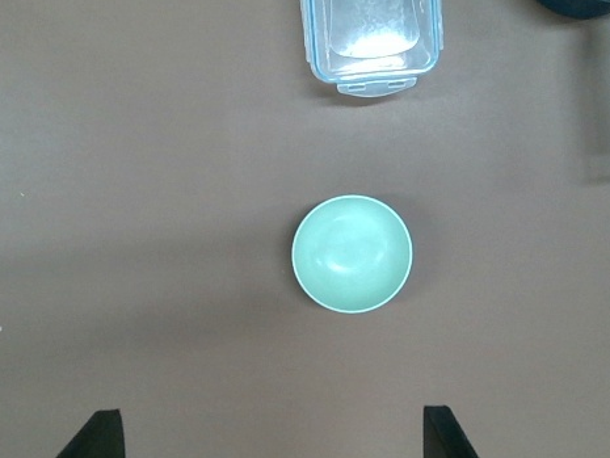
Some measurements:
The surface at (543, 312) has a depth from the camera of 0.62 m.
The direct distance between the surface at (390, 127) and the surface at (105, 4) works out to 0.36 m.
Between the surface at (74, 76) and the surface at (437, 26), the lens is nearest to the surface at (437, 26).
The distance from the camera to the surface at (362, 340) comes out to 0.64 m.
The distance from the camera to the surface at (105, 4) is 0.59 m.
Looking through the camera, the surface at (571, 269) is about 0.61 m away.
